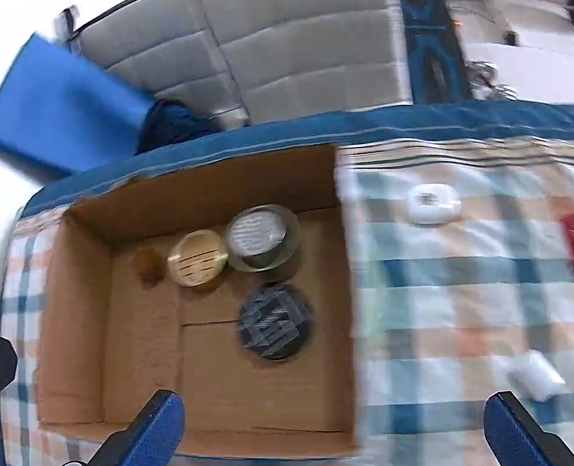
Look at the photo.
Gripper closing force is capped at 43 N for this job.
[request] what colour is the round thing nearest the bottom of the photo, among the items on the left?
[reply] It's black.
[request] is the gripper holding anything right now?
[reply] nothing, the jaws are empty
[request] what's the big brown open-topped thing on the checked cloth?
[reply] a cardboard box
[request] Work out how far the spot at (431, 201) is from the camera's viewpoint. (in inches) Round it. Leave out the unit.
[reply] 15
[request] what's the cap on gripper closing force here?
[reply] It's capped at 43 N.
